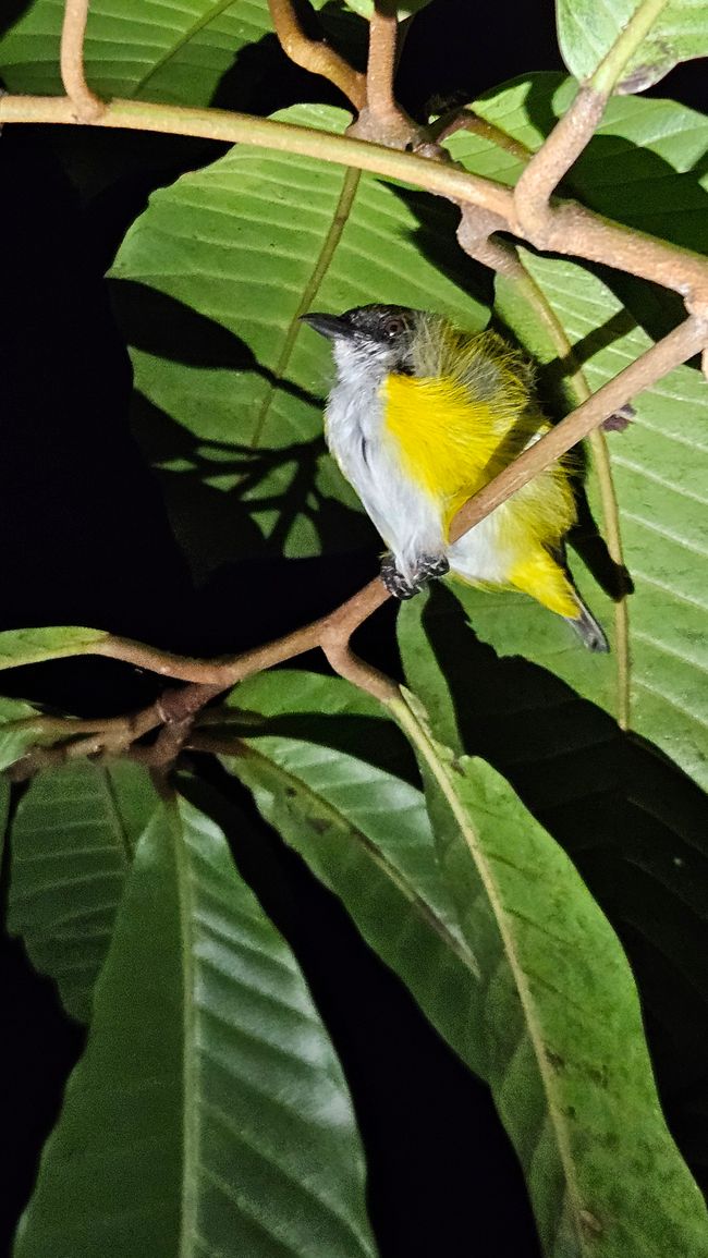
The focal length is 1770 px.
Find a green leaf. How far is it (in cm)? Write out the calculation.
Position in the image: (255, 336)
Opposite edges: (203, 570), (324, 110)
Size in the image = √((324 − 203)² + (570 − 110)²) = 476 px
Real size ≈ 8.7 cm
Distance = focal length × real size / size in the image = 1770 × 8.7 / 476 = 32.4 cm
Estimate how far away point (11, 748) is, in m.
0.32
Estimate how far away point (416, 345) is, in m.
0.36
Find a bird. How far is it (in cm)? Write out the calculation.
Position in the image: (447, 454)
Opposite edges: (353, 308), (595, 650)
Size in the image = √((595 − 353)² + (650 − 308)²) = 419 px
Real size ≈ 8.3 cm
Distance = focal length × real size / size in the image = 1770 × 8.3 / 419 = 35.1 cm
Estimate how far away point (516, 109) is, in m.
0.29
